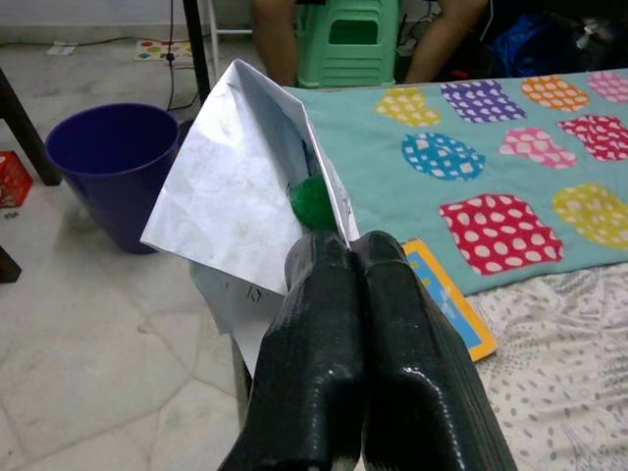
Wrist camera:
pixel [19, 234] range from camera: 42.4 inches.
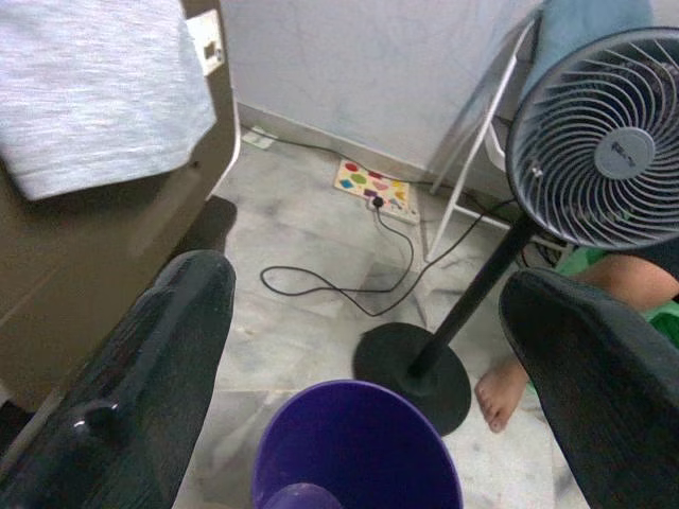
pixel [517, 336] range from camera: 3.9 inches.
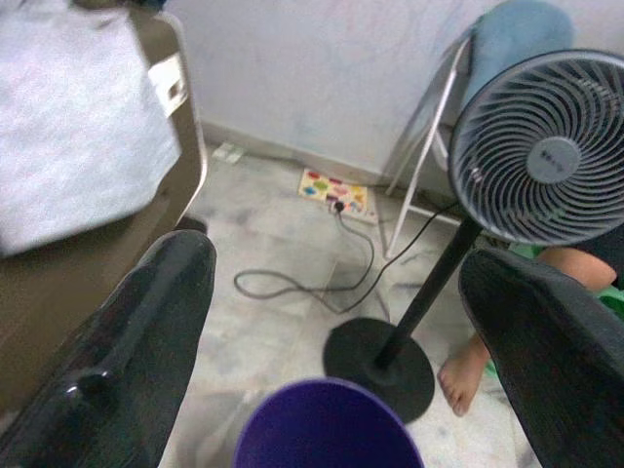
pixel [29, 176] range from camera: 8.7 inches.
